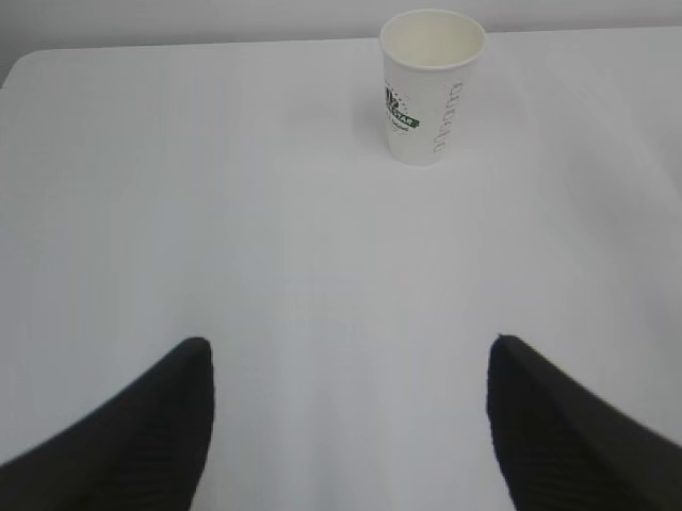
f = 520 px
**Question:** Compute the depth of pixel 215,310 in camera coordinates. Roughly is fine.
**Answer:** Approximately 16 inches

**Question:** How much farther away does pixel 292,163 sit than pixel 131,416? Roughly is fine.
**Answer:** Approximately 17 inches

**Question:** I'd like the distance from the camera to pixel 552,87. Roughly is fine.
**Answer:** Approximately 22 inches

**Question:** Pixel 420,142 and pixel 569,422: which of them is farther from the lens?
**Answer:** Pixel 420,142

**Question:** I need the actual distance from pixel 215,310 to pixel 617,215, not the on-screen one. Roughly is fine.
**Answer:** Approximately 14 inches

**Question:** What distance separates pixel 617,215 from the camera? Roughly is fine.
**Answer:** Approximately 18 inches

